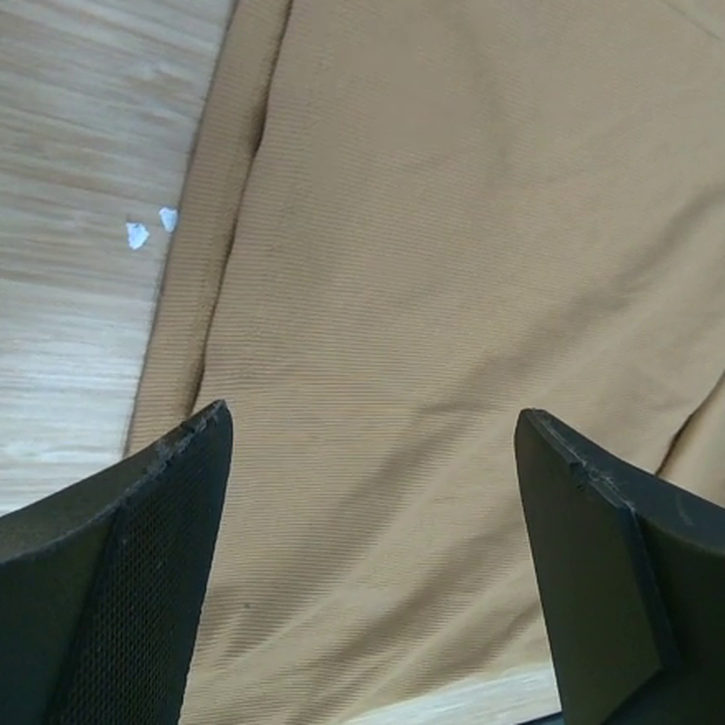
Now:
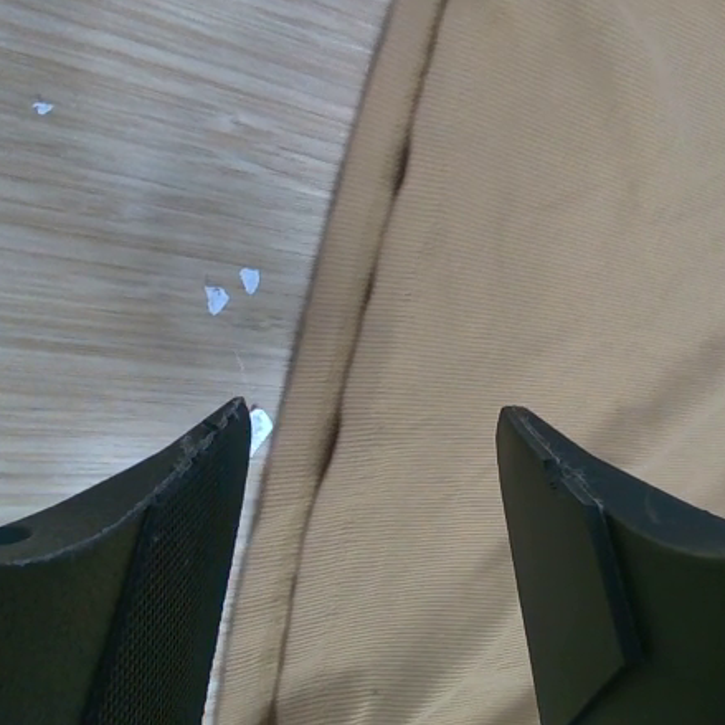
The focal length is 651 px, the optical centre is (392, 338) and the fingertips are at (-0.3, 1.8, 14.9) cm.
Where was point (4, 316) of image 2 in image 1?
out of view
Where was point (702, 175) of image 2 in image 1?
[574, 140]
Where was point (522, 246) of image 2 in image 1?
[387, 206]
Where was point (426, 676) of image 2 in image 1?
[297, 589]
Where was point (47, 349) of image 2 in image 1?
out of view
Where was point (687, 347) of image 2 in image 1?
[556, 303]
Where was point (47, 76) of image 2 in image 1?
out of view
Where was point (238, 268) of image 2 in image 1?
[158, 207]
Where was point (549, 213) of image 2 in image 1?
[414, 174]
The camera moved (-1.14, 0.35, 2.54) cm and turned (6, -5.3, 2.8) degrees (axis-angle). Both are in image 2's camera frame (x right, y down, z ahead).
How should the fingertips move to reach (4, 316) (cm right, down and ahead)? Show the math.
Same point in image 1: out of view, so can't triangulate
Depth by eye ≈ 15.1 cm
Right of the camera = (x - centre x) · depth / focal length = (4 - 392) · 15.1 / 651 = -9.0 cm
Down from the camera = (y - centre y) · depth / focal length = (316 - 338) · 15.1 / 651 = -0.5 cm
From the fingertips = (right, down, depth) - fingertips = (-9.0, -0.5, 15.1) - (-0.3, 1.8, 14.9) = (-8.7, -2.3, 0.2) cm
If I closed now, would that point be between the fingertips? no
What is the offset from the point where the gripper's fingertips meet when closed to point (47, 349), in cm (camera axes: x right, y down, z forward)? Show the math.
Same point in image 1: out of view, so can't triangulate
Depth by eye ≈ 15.7 cm
Right of the camera = (x - centre x) · depth / focal length = (47 - 392) · 15.7 / 651 = -8.3 cm
Down from the camera = (y - centre y) · depth / focal length = (349 - 338) · 15.7 / 651 = 0.3 cm
From the fingertips = (right, down, depth) - fingertips = (-8.3, 0.3, 15.7) - (-0.3, 1.8, 14.9) = (-8.0, -1.5, 0.8) cm
If I closed now, would that point be between the fingertips? no
